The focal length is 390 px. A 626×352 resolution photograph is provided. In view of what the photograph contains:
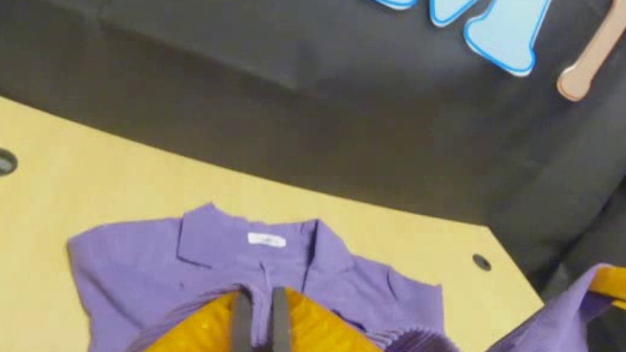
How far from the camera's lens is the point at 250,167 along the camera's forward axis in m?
0.644

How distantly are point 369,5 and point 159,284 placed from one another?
488 mm

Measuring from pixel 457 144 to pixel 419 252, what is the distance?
0.240 metres

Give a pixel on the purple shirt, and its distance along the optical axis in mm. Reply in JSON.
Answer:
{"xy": [166, 264], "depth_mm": 395}

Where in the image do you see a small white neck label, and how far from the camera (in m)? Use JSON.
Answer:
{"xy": [261, 238], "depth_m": 0.502}

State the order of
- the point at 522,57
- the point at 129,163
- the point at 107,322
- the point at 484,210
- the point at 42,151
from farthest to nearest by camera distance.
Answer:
1. the point at 484,210
2. the point at 522,57
3. the point at 129,163
4. the point at 42,151
5. the point at 107,322

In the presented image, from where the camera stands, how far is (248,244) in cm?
48.1

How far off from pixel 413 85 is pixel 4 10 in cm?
67.3

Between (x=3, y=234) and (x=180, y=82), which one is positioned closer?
(x=3, y=234)

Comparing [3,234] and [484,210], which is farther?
[484,210]

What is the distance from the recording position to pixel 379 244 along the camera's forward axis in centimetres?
64.2

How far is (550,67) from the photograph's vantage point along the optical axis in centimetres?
63.5

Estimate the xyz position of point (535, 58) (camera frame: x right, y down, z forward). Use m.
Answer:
(0.432, -0.228, 0.611)

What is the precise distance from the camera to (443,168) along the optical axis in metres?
0.740

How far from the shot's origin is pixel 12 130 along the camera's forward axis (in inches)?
16.55

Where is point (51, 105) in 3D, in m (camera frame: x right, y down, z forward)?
(-0.417, -0.115, 0.501)

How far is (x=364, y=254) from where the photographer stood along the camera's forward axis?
60.1 cm

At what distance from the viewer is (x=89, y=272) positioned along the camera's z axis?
31.9 cm

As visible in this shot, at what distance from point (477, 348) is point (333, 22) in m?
0.600
